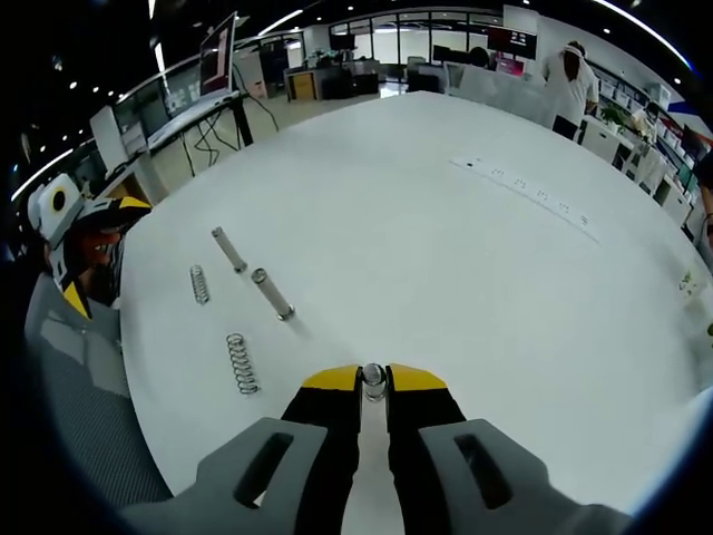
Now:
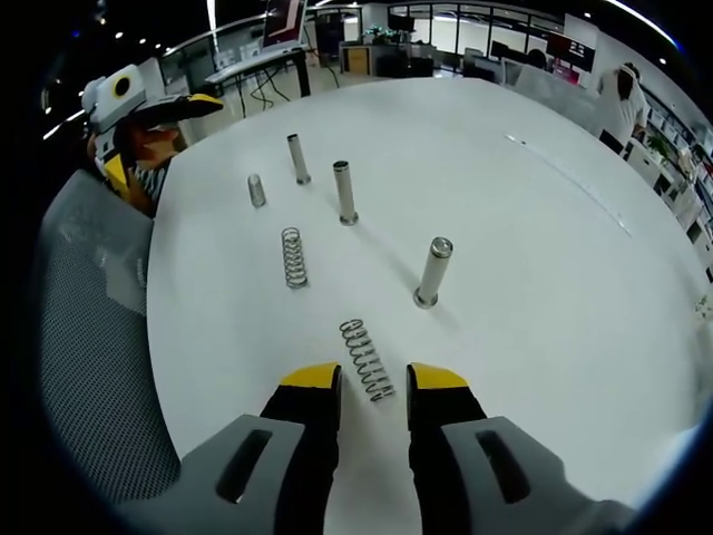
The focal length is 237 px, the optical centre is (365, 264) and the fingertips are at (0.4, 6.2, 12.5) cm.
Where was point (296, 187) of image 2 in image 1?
[235, 274]
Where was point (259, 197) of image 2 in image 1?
[201, 293]
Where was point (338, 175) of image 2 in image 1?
[260, 286]
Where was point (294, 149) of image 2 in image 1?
[223, 242]
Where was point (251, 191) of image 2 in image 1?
[193, 283]
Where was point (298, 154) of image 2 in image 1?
[227, 246]
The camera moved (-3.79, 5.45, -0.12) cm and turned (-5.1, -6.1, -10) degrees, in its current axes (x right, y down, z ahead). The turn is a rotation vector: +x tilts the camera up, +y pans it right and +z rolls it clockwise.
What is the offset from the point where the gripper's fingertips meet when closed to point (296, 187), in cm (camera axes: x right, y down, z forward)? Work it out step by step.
In image 1: (235, 274)
Lens distortion: too large to triangulate
Estimated depth: about 24.5 cm
Right of the camera: about -7.6 cm
Down from the camera: about -8.5 cm
Offset = (right, down, depth) - fingertips = (-7.6, -8.5, 24.5) - (0.4, 6.2, 12.5) = (-8.0, -14.7, 12.0) cm
Between the fingers? no
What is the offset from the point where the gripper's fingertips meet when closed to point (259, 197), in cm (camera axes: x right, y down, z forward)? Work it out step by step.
In image 1: (201, 293)
Lens distortion: too large to triangulate
Estimated depth: about 23.0 cm
Right of the camera: about -11.5 cm
Down from the camera: about -7.2 cm
Offset = (right, down, depth) - fingertips = (-11.5, -7.2, 23.0) - (0.4, 6.2, 12.5) = (-11.9, -13.4, 10.5) cm
Between the fingers? no
